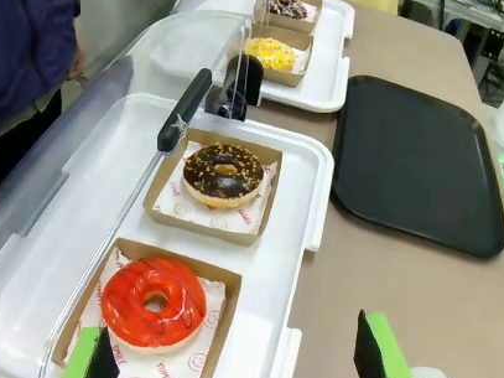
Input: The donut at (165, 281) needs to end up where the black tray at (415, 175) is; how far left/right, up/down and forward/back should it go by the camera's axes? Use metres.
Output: 0.337 meters to the right, 0.107 meters up and 0.187 meters forward
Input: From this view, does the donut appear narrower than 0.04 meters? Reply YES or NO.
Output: NO
